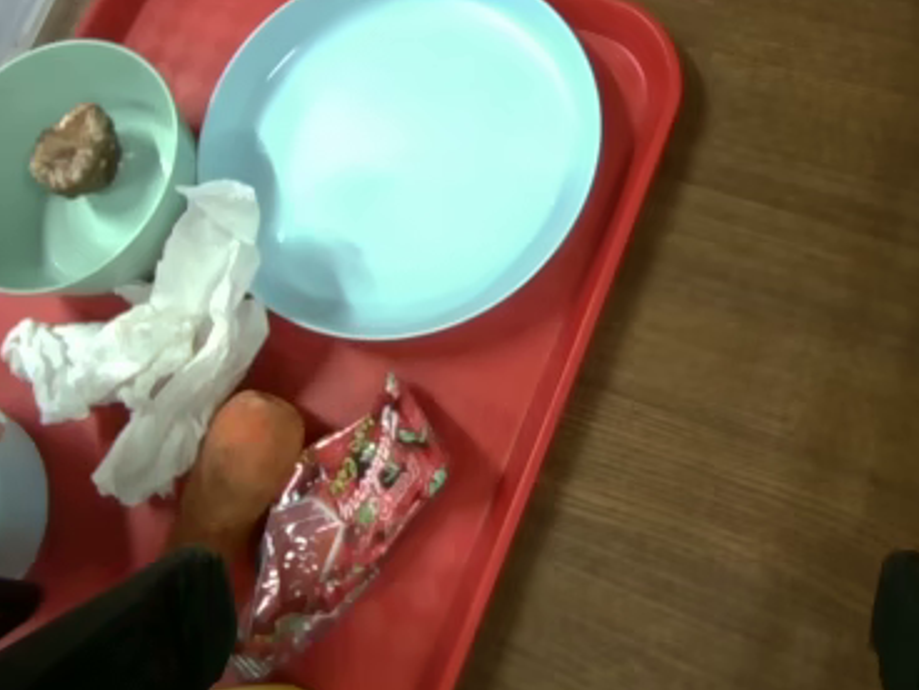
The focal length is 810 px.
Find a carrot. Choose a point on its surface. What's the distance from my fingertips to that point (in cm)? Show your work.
Where the fingertips would meet: pixel (544, 588), depth ≈ 9.5 cm
Carrot: pixel (250, 446), depth ≈ 31.4 cm
Forward = object depth − fingertip depth = 31.4 − 9.5 = 21.9 cm
Right of the fingertips ≈ -11.5 cm
Down from the fingertips ≈ 2.6 cm
Distance = √(forward² + right² + down²) = √(21.9² + (-11.5)² + 2.6²) = 24.9 cm
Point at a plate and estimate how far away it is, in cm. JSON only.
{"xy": [400, 121], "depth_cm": 38.3}
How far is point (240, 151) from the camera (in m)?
0.383
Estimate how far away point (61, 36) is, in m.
0.428
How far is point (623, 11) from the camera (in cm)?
37.1
